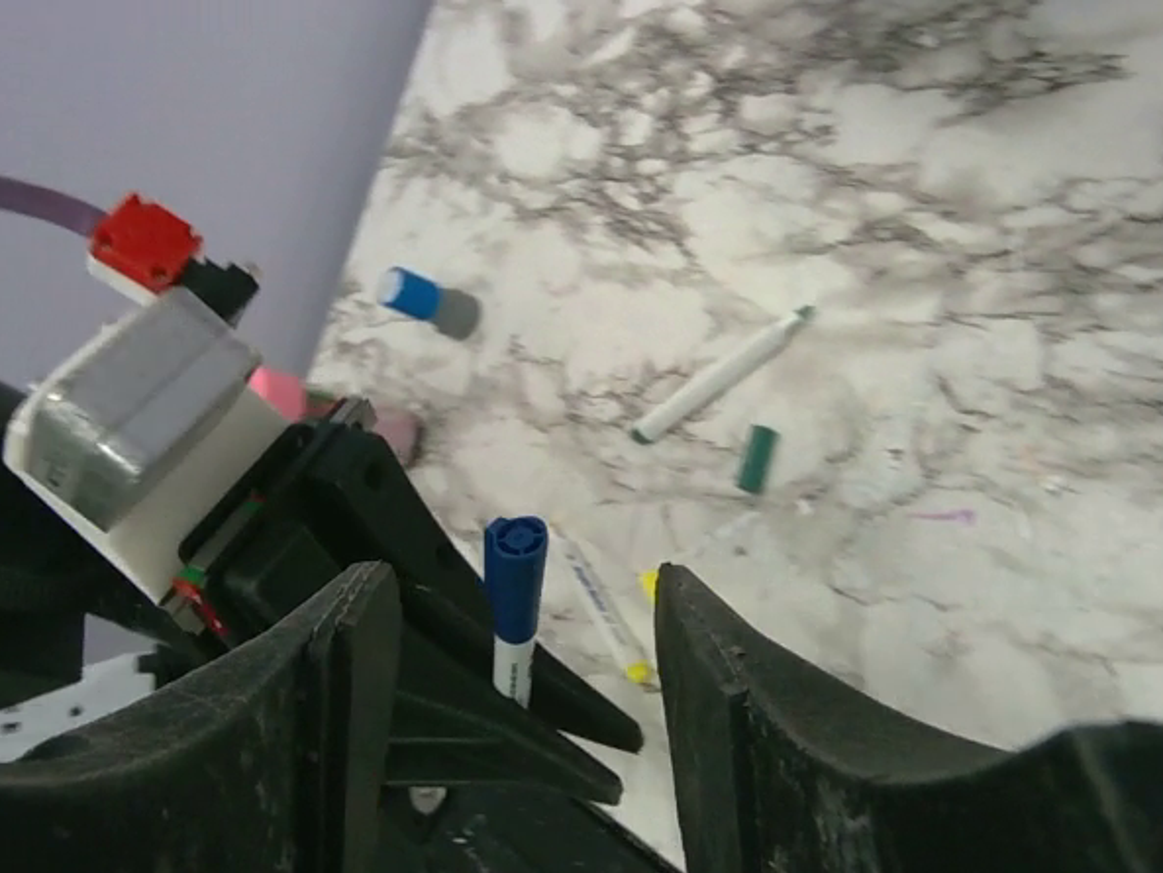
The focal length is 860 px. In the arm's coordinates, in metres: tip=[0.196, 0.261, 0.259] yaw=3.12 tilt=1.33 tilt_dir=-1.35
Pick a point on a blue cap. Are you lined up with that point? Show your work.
Blue cap: pixel (516, 538)
Going straight down, the gripper lands at: (998, 691)
Error right in the image ≈ -0.020 m
Error up in the image ≈ 0.017 m
Image right, in the arm's axes = (cos(yaw), sin(yaw)) = (cos(3.12), sin(3.12)) = (-1.000, 0.022)
Image up, in the arm's axes = (-sin(yaw), cos(yaw)) = (-0.022, -1.000)
Move = error right × image right + error up × image up = -0.020 × (-1.000, 0.022) + 0.017 × (-0.022, -1.000) = (0.020, -0.017) m
New position = tip + move = (0.196, 0.261) + (0.020, -0.017) = (0.216, 0.244) m
Distance to move = √(0.020² + (-0.017)²) = 0.026 m
Lined up (within 0.02 m)? 0.026 ≥ 0.02, so no
